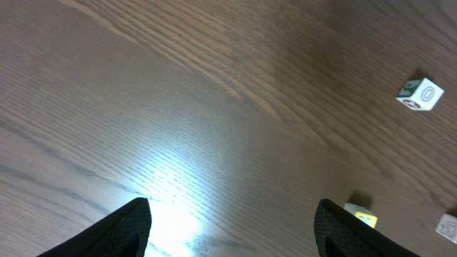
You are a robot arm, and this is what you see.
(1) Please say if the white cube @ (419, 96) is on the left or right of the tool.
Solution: Right.
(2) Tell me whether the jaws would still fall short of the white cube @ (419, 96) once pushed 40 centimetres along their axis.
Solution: No.
